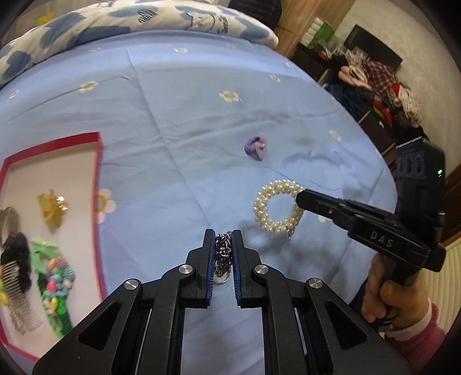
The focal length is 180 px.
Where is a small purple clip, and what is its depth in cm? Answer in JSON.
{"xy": [255, 146], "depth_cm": 27.4}
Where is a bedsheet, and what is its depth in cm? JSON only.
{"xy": [178, 173], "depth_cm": 22.7}
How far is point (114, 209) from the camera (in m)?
0.176
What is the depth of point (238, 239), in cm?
10.8
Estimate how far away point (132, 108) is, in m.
0.262
